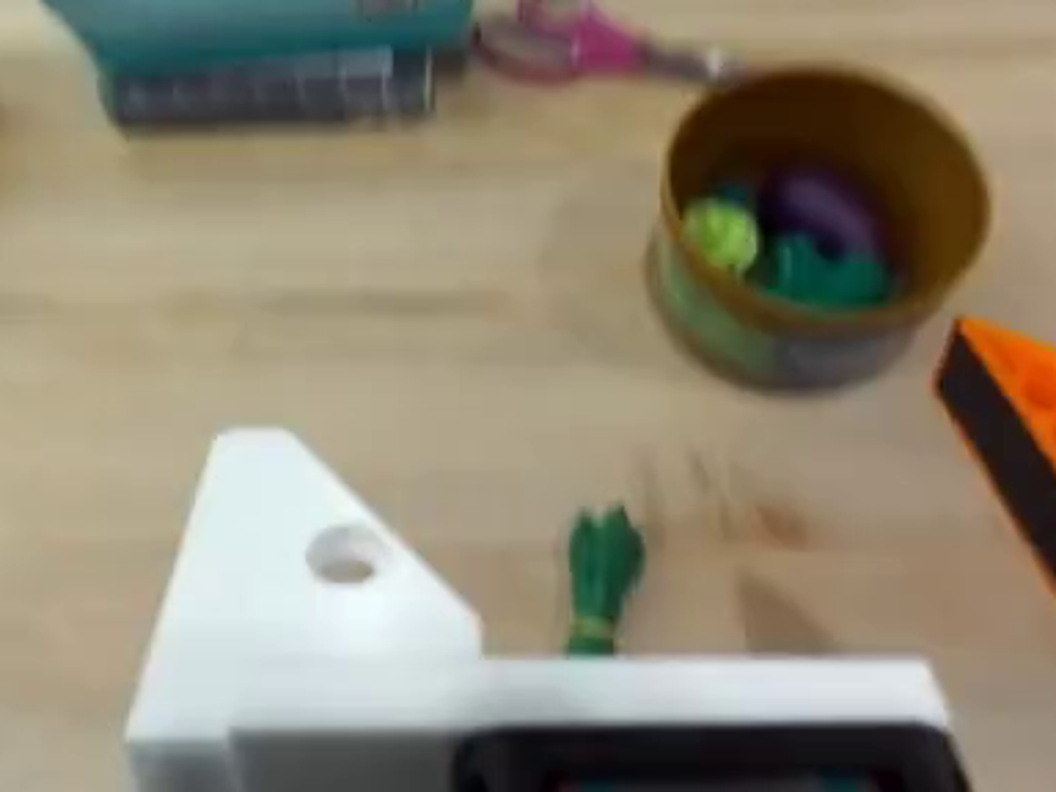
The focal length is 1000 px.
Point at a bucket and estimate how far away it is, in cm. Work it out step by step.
Location: (831, 119)
Edges: (792, 386), (848, 69)
Apparent span = √((848 − 792)² + (386 − 69)²) = 322 px
Real span ≈ 14.9 cm
Distance from the camera = focal length × real span ÷ apparent span = 1000 × 14.9 ÷ 322 = 46.3 cm
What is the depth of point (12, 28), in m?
0.635
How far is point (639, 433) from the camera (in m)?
0.481
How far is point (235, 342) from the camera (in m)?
0.515
